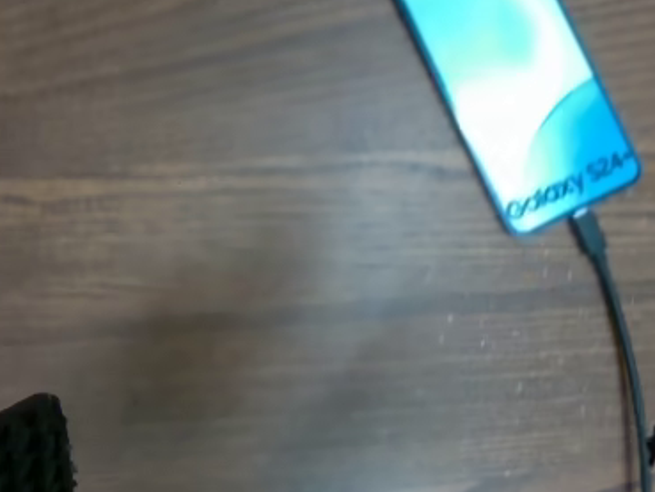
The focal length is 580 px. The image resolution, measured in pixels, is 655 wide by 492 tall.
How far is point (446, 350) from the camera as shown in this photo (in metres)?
0.28

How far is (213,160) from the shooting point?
28.3 centimetres

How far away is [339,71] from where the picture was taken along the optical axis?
0.29 meters

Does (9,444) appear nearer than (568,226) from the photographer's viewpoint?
Yes

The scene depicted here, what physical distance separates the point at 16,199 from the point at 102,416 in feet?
0.36

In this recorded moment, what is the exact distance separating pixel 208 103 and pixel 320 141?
0.06 meters

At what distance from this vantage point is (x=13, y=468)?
0.08 m

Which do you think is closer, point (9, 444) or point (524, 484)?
point (9, 444)

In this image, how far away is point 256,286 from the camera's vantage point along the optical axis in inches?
11.08

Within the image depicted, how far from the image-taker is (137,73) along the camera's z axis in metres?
0.28

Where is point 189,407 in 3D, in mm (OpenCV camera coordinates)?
(-66, 77, 279)

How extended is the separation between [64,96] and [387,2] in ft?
0.55

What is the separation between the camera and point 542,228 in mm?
280

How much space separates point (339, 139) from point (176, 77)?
86mm

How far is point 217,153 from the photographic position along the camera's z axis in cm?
28.3

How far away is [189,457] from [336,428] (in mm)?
71

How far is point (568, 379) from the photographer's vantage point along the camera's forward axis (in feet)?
0.94

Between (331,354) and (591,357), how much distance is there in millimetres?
131

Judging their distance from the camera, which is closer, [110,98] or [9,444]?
[9,444]

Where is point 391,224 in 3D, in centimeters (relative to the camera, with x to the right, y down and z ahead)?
(3.2, -1.1, 28.5)

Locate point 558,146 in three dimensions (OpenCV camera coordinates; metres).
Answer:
(0.114, -0.049, 0.279)
